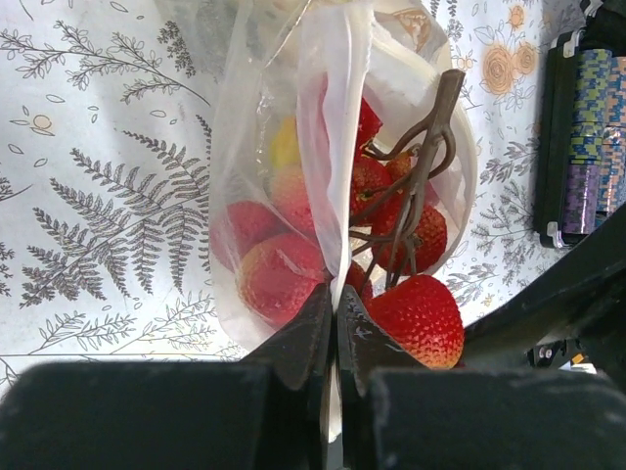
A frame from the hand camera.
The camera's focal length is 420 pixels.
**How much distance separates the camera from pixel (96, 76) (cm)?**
approximately 24.1 cm

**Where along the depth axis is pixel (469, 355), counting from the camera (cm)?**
approximately 18.0 cm

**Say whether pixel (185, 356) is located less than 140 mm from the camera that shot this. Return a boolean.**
false

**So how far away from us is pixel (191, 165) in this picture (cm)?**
approximately 26.9 cm

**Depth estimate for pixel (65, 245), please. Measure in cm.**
approximately 24.3 cm

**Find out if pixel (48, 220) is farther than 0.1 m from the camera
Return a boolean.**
true

